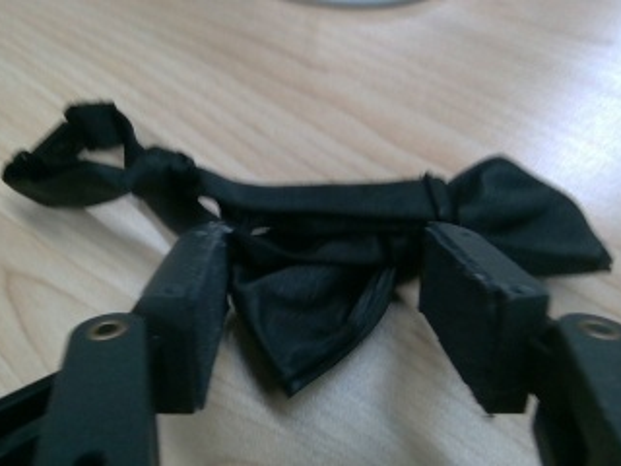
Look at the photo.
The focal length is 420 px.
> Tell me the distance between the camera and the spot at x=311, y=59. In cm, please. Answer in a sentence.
The image puts the spot at x=311, y=59 at a depth of 16.9 cm.
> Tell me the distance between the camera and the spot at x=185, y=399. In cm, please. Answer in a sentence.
The image puts the spot at x=185, y=399 at a depth of 6.8 cm.
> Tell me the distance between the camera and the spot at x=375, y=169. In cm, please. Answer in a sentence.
The image puts the spot at x=375, y=169 at a depth of 14.0 cm.
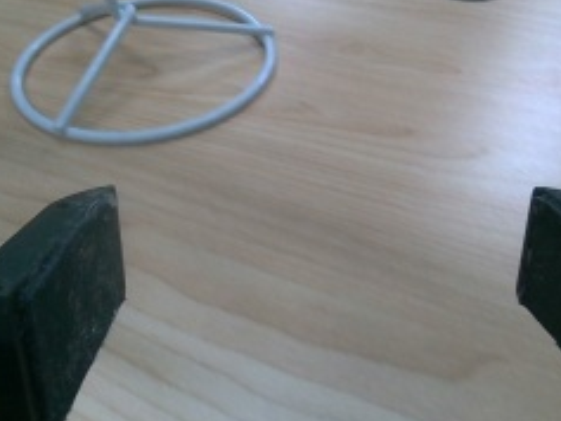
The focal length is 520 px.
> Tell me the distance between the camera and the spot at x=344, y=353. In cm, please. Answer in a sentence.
The image puts the spot at x=344, y=353 at a depth of 16.0 cm.
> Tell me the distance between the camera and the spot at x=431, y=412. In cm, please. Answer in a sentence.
The image puts the spot at x=431, y=412 at a depth of 14.8 cm.
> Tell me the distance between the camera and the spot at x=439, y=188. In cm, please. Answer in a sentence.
The image puts the spot at x=439, y=188 at a depth of 20.5 cm.
